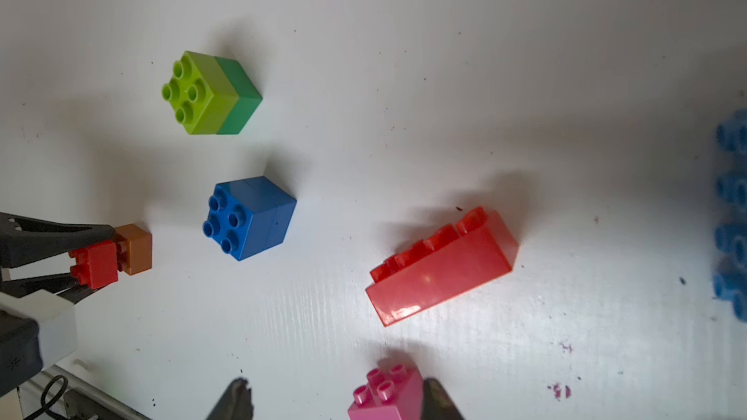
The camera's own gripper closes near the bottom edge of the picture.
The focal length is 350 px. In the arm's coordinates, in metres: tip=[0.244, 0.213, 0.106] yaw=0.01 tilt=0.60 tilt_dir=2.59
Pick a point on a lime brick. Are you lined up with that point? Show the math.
Lime brick: at (200, 94)
Spot straight below the gripper: (415, 308)
Gap right in the picture ≈ -0.121 m
Gap up in the picture ≈ 0.091 m
Picture right, in the arm's axes = (cos(yaw), sin(yaw)) = (cos(0.01), sin(0.01)) = (1.000, 0.010)
Picture up, in the arm's axes = (-sin(yaw), cos(yaw)) = (-0.010, 1.000)
Move = gap right × picture right + gap up × picture up = -0.121 × (1.000, 0.010) + 0.091 × (-0.010, 1.000) = (-0.122, 0.090) m
New position = tip + move = (0.244, 0.213) + (-0.122, 0.090) = (0.122, 0.303) m
Distance to move = √((-0.122)² + 0.090²) = 0.152 m
Lined up (within 0.02 m)? 0.152 ≥ 0.02, so no
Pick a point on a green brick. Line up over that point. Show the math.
Green brick: at (231, 68)
Spot straight below the gripper: (415, 308)
Gap right in the picture ≈ -0.126 m
Gap up in the picture ≈ 0.109 m
Picture right, in the arm's axes = (cos(yaw), sin(yaw)) = (cos(0.01), sin(0.01)) = (1.000, 0.010)
Picture up, in the arm's axes = (-sin(yaw), cos(yaw)) = (-0.010, 1.000)
Move = gap right × picture right + gap up × picture up = -0.126 × (1.000, 0.010) + 0.109 × (-0.010, 1.000) = (-0.127, 0.108) m
New position = tip + move = (0.244, 0.213) + (-0.127, 0.108) = (0.117, 0.321) m
Distance to move = √((-0.127)² + 0.108²) = 0.167 m
Lined up to begin with (within 0.02 m)? 0.167 ≥ 0.02, so no
